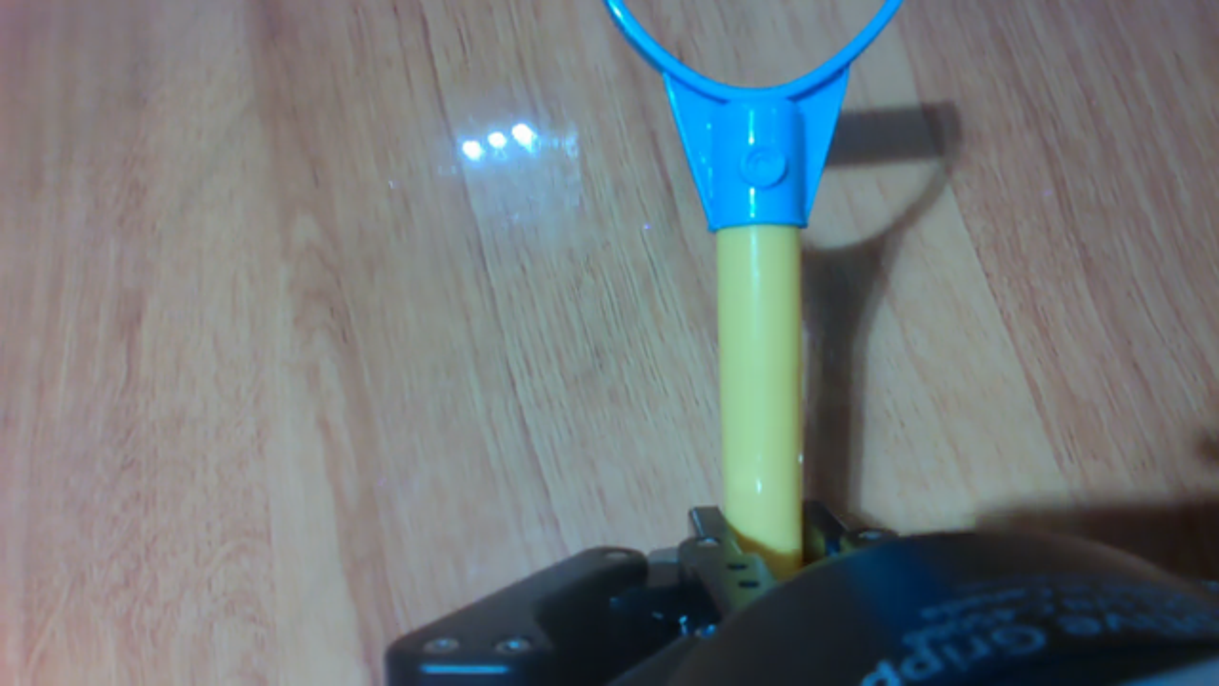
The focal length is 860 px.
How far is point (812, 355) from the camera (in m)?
0.308
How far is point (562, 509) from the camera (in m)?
0.306
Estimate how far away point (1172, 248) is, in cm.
29.8
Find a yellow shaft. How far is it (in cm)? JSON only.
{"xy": [759, 248], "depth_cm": 17.1}
